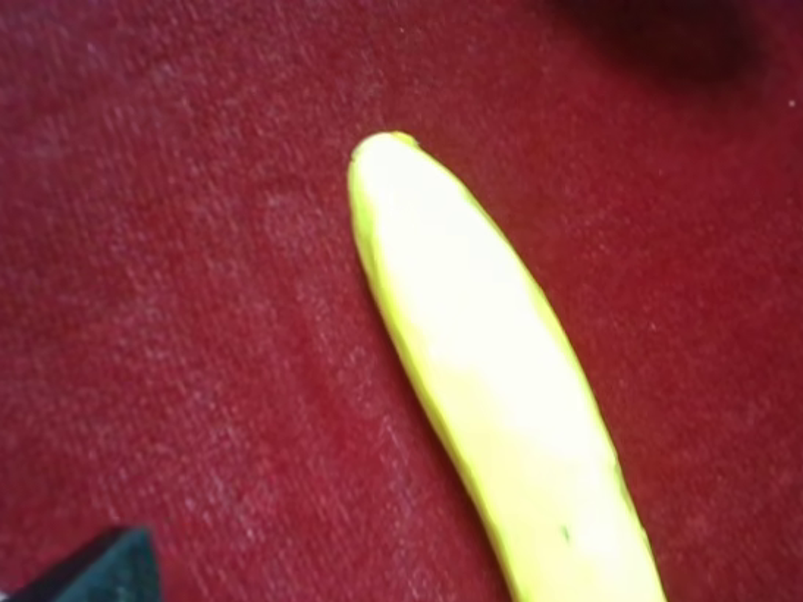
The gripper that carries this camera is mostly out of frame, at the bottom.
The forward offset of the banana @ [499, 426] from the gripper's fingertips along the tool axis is 2.1 in.
